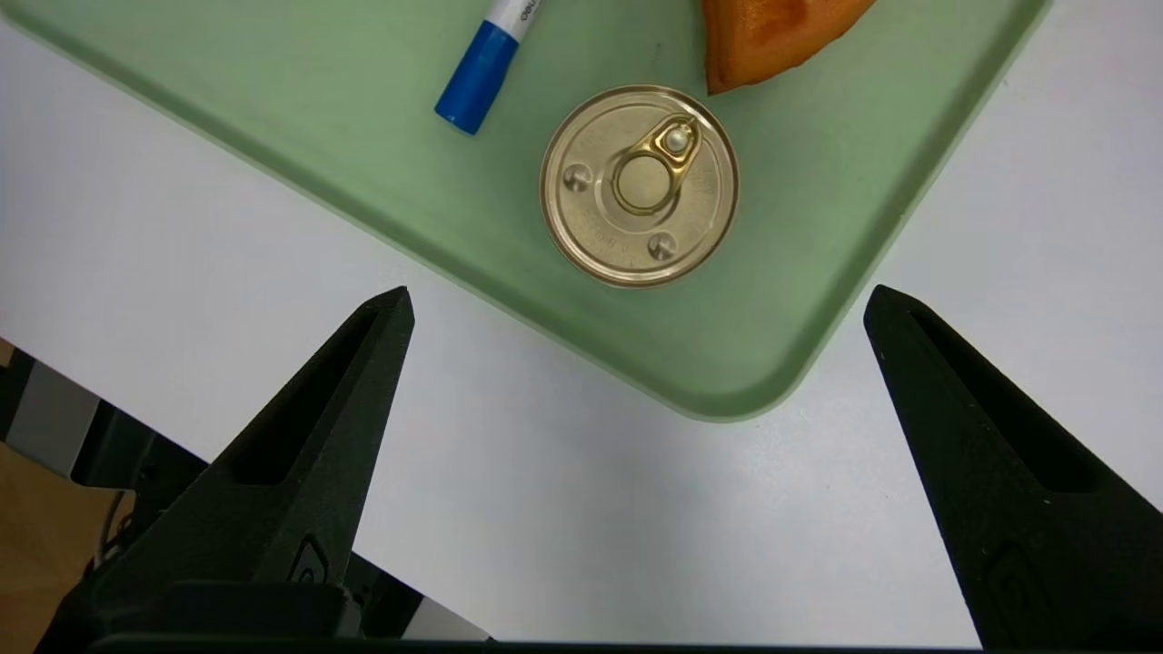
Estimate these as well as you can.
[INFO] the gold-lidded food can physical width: 65 mm.
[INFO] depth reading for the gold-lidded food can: 196 mm.
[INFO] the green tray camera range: 241 mm.
